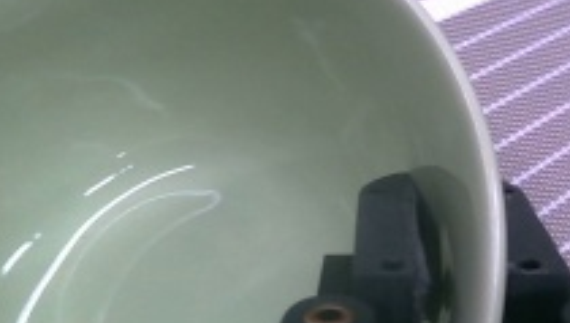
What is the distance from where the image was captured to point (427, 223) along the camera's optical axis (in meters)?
0.10

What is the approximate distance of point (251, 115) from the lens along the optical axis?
0.539 ft

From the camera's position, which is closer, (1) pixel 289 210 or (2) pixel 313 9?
(2) pixel 313 9

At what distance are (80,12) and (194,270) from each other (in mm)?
68

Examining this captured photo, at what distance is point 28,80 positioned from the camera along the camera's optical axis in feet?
0.48

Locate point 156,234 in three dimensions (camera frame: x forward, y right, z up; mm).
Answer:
(164, -34, -20)

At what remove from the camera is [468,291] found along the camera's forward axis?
75 mm

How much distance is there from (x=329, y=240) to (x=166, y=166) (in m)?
0.05

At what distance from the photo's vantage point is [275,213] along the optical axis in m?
0.16

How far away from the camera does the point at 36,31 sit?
0.14m

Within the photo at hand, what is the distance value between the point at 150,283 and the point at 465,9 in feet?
0.46

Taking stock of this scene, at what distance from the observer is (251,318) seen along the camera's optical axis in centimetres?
15.2

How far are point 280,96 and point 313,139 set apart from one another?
0.01 meters

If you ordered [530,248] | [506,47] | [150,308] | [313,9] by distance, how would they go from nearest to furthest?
[530,248] → [313,9] → [150,308] → [506,47]

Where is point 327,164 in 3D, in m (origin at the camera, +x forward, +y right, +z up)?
(0.158, 0.012, -0.001)

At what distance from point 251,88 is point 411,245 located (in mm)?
89

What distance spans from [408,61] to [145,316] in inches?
3.73

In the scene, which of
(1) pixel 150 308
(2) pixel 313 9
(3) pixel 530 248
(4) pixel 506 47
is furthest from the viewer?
(4) pixel 506 47

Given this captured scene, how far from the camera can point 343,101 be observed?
5.52 inches

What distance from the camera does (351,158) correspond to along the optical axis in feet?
0.49

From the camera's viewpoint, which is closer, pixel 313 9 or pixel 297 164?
pixel 313 9

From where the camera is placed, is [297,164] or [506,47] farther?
[506,47]

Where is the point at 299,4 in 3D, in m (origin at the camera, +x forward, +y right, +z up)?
(0.127, 0.004, 0.033)
